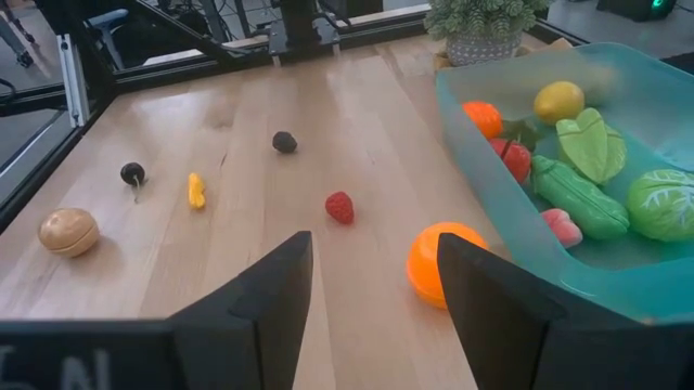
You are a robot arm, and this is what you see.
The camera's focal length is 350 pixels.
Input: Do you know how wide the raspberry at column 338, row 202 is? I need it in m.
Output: 0.024 m.
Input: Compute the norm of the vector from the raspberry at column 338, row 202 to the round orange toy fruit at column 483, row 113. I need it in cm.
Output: 16.7 cm.
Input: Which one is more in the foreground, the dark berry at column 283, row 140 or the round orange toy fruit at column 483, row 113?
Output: The round orange toy fruit.
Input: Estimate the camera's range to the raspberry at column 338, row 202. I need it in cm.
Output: 30.4 cm.
